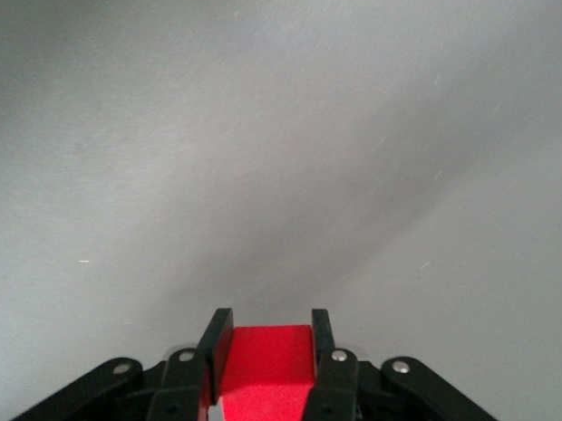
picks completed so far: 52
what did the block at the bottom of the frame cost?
Can't tell its price from the photo.
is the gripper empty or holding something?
holding something
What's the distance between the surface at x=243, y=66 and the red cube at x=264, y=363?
About 18.8 cm, straight-line.
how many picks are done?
52 picks
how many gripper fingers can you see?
two
